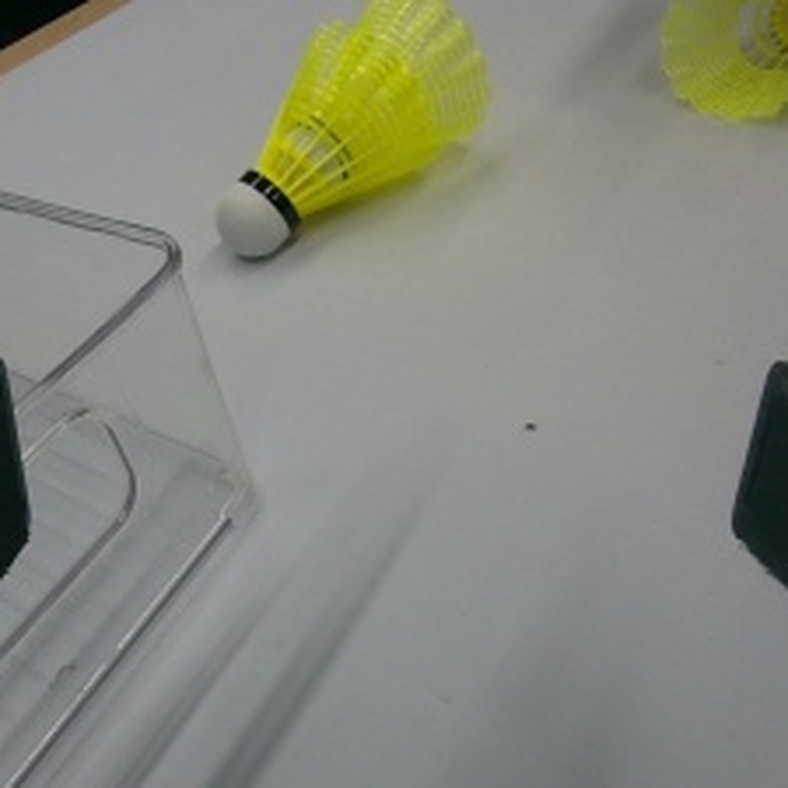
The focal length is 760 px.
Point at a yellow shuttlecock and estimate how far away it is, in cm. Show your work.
Location: (386, 96)
Edges: (302, 56), (375, 184)
Span in the image = sqrt((375 - 302)^2 + (184 - 56)^2) = 147 px
Actual span: about 5.3 cm
Distance = focal length * actual span / span in the image = 760 * 5.3 / 147 = 27.4 cm
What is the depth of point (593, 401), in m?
0.205
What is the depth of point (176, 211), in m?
0.315
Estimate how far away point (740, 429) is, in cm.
19.1
